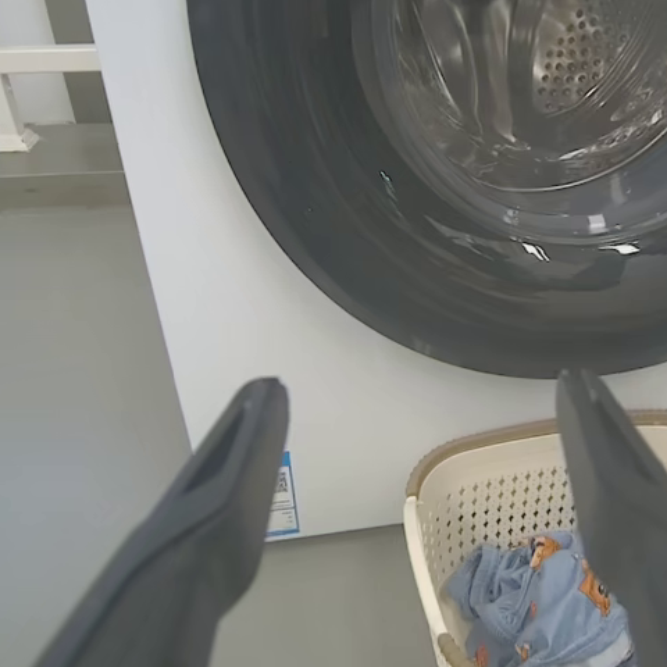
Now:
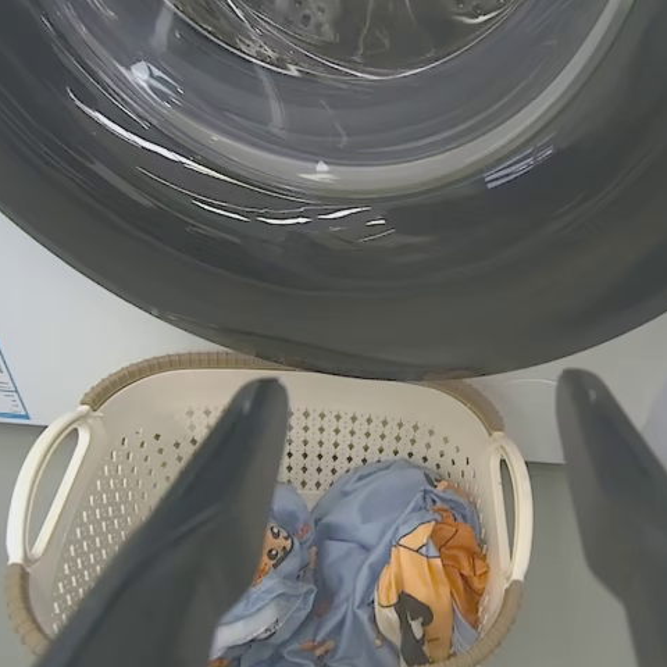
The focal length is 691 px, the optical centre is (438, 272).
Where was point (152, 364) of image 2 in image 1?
[438, 453]
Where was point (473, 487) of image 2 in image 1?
out of view
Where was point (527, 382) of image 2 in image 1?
out of view
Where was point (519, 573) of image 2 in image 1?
out of view
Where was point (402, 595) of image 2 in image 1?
out of view
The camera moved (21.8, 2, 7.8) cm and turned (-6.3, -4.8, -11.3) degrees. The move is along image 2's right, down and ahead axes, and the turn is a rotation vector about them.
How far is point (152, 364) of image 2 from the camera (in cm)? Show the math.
Match in image 1: (438, 453)
Lens distortion: small
With the camera's turn undone = (438, 453) rotated by (6.3, 4.8, 11.3) degrees = (468, 377)
Shift in x = 468 - 152 = 316 px
Pixels from centre = 468 - 438 = 30 px
Depth = (focal length · move right - pixels from centre · move ahead) / shift = (691 · 21.8 - 30 · 7.8) / 316 = (15063.8 - 234) / 316 = 14829.8 / 316 = 46.9 cm
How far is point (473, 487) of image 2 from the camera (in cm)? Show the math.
Match in image 1: out of view, so can't triangulate
Depth by eye ≈ 47.9 cm
